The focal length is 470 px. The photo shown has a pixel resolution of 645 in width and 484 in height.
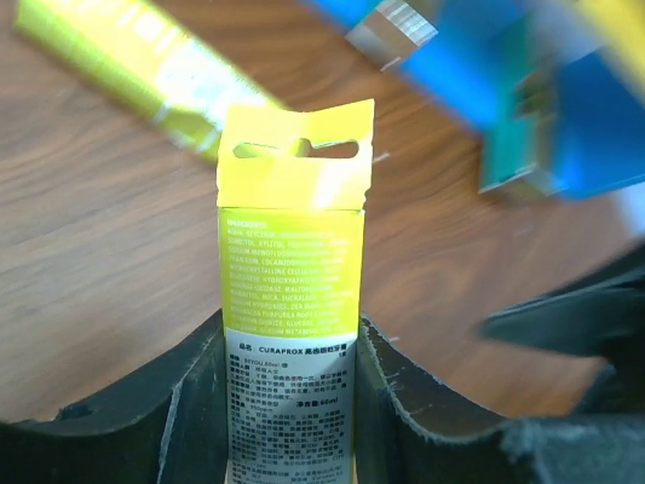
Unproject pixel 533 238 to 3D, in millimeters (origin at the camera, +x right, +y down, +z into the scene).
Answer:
(210, -3, 470)

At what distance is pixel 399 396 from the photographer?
0.080 metres

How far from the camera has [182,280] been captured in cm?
26.6

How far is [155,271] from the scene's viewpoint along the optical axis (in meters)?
0.258

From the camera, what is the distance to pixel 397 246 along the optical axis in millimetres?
364

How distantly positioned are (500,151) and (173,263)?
308 mm

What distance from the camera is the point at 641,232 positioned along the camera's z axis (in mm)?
619

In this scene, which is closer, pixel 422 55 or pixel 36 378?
pixel 36 378

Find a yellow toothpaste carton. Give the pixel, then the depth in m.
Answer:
(292, 252), 0.106 m

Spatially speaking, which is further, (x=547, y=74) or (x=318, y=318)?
(x=547, y=74)

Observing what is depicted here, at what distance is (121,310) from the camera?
0.802 ft

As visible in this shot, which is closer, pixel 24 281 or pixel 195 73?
pixel 24 281

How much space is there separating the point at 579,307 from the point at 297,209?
184 millimetres

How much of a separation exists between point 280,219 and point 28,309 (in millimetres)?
179

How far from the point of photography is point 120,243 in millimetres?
251

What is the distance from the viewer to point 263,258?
0.106 metres

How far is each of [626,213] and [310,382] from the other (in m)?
0.632

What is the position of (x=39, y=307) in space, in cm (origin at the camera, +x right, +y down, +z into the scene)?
(-13.6, 3.2, 22.4)
